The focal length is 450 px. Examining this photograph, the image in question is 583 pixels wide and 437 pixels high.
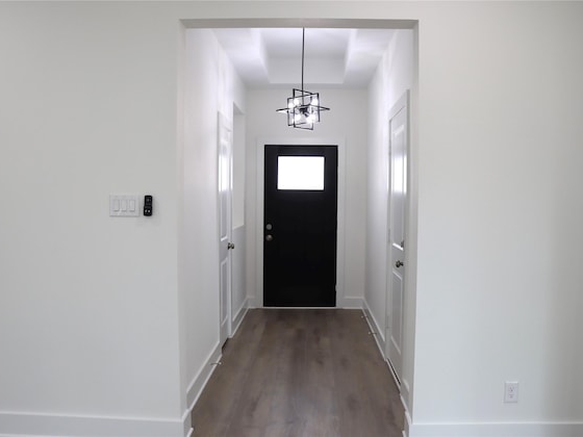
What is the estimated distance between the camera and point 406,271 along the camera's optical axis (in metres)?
2.68

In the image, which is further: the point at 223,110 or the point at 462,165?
the point at 223,110

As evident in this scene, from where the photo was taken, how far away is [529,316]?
2280 mm

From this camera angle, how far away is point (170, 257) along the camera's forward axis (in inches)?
91.7

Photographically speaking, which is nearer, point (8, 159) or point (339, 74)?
point (8, 159)

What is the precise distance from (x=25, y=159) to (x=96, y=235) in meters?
0.53

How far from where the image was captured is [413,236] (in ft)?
7.55

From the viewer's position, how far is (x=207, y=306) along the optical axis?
11.0ft

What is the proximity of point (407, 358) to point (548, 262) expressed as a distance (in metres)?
0.90

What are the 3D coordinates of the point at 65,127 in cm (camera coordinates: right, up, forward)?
(-115, 46, 232)

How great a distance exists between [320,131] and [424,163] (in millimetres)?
3097

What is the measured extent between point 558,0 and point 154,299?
251 cm

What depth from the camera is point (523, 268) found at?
2267mm

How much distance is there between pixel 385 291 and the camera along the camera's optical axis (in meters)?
3.78

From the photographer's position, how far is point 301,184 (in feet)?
17.2

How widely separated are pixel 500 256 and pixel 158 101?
1.89 meters

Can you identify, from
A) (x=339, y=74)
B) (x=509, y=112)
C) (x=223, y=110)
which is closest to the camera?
(x=509, y=112)

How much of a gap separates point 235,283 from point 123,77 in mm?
2687

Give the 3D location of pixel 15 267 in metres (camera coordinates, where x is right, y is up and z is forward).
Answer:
(-1.44, -0.26, 2.39)

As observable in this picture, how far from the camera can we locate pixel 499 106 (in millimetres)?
2225

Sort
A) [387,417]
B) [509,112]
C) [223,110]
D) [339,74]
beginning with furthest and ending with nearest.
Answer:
[339,74] > [223,110] > [387,417] > [509,112]

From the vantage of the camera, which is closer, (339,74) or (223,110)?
(223,110)

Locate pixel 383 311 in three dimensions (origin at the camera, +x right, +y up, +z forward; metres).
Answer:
(0.79, -0.80, 3.87)
